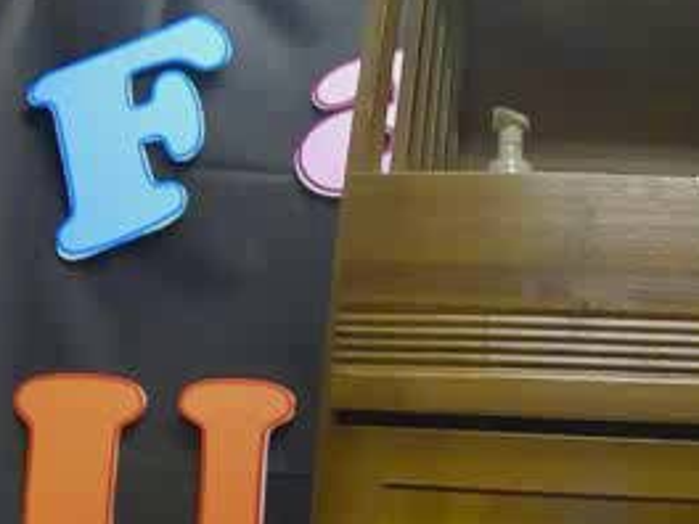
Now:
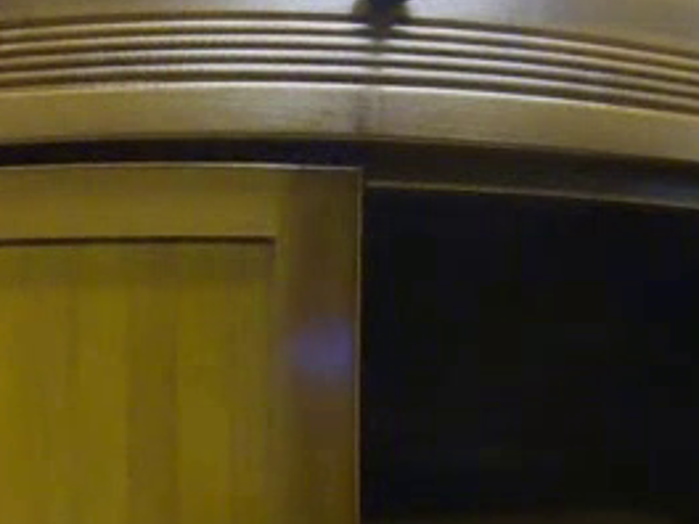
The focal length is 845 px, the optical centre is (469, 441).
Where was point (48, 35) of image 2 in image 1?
[607, 328]
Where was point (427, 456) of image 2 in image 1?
out of view
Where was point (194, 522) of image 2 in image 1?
out of view
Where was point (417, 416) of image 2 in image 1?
out of view
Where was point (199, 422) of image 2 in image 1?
out of view
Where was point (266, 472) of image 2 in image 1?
out of view
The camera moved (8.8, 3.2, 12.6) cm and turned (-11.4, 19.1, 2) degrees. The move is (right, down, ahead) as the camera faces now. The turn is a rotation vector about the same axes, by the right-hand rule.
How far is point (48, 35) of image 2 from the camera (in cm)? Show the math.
Same point in image 1: (607, 328)
Lens distortion: too large to triangulate
Depth ~ 25.4 cm
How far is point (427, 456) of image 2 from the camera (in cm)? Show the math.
Same point in image 1: out of view, so can't triangulate
Depth ~ 63.6 cm
